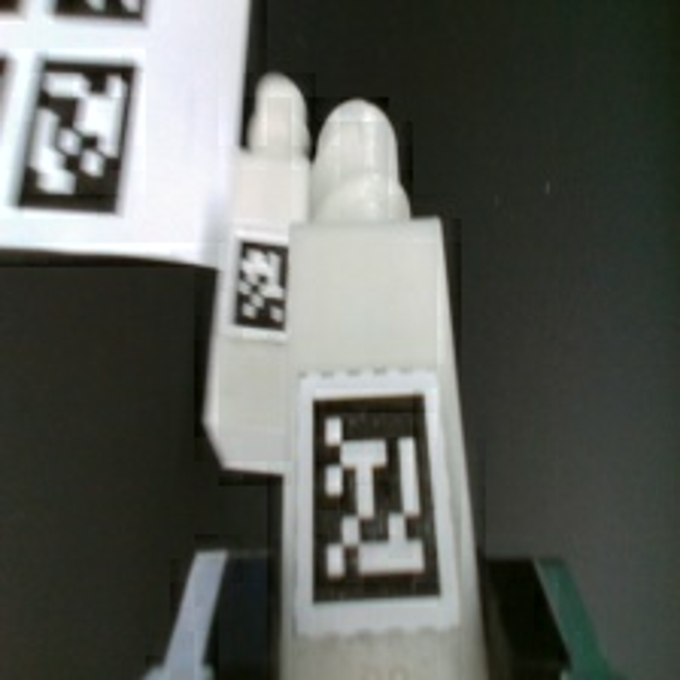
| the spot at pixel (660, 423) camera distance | 19 centimetres |
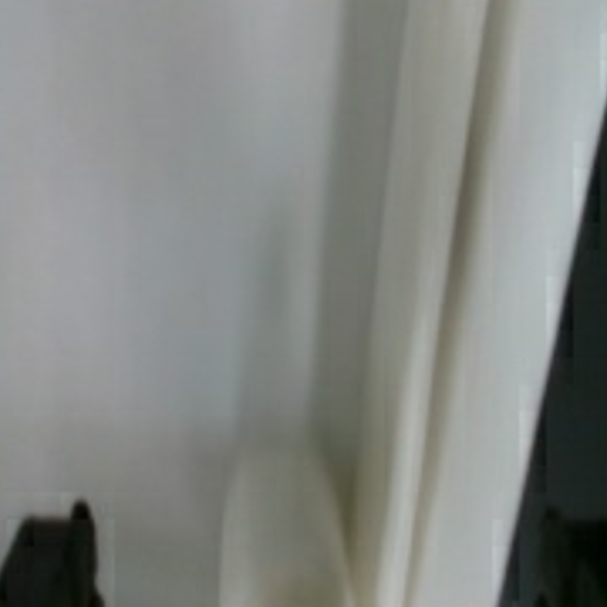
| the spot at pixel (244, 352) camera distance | 14 centimetres |
